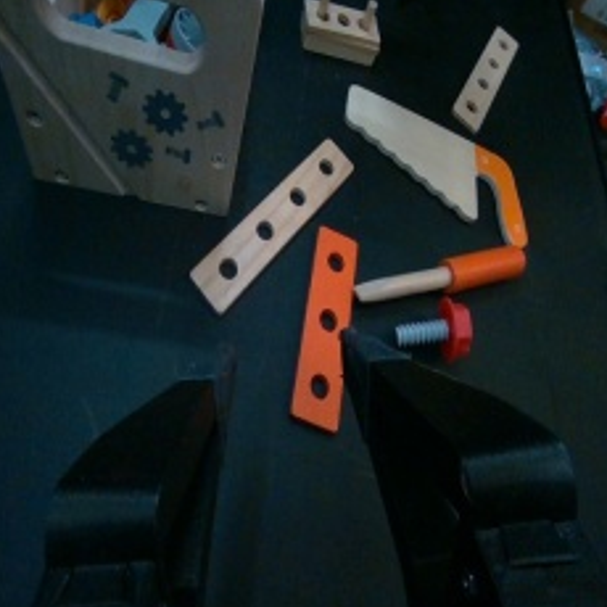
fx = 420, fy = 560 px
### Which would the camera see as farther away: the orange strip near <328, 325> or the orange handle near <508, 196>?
the orange handle

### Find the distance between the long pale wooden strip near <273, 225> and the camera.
roughly 10.5 inches

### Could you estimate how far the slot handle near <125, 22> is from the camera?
roughly 9.3 inches

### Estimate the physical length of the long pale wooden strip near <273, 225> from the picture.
roughly 5.3 inches

